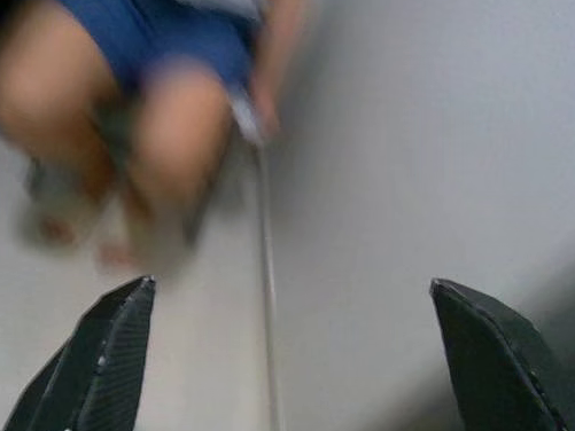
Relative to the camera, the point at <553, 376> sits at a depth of 0.08 metres.
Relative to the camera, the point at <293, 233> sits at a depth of 0.91 metres.
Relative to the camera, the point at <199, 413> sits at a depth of 0.84 metres.
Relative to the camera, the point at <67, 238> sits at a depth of 0.97 metres.
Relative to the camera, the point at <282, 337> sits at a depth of 0.88 metres.
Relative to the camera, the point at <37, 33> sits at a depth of 0.79 metres.
